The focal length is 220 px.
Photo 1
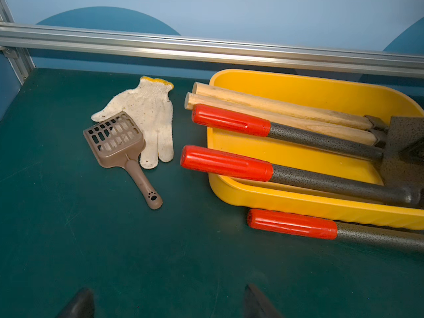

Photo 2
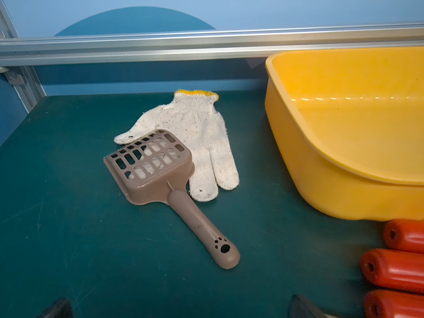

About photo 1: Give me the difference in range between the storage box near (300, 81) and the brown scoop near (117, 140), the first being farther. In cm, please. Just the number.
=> 11.0
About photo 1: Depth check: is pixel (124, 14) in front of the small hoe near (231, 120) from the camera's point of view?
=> no
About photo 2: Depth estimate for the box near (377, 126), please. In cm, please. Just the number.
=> 33.3
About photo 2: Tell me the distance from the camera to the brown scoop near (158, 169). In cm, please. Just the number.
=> 21.2
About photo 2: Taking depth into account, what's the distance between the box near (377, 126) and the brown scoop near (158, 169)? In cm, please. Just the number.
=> 30.0
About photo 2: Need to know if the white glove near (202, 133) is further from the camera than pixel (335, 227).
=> yes
